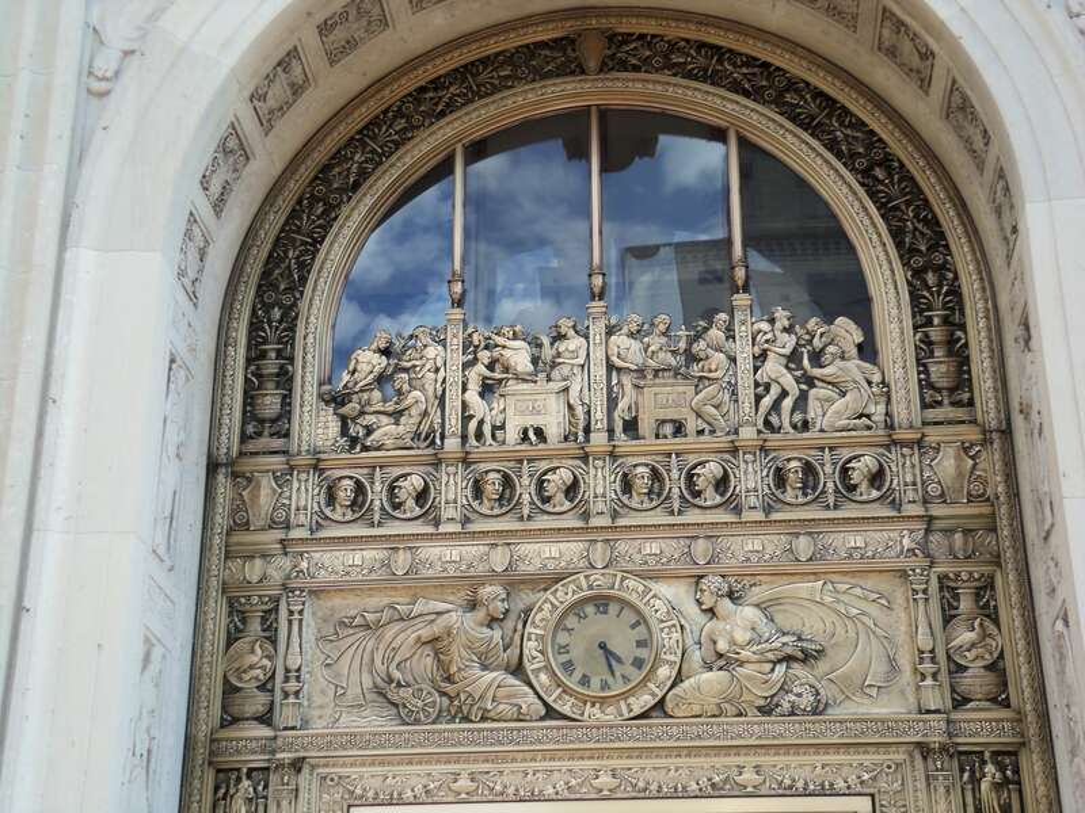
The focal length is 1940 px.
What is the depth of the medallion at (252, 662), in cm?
1106.1
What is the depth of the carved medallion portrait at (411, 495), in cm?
1286.3
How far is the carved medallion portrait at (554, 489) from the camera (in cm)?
1129.7
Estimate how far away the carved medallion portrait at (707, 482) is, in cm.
1123.1
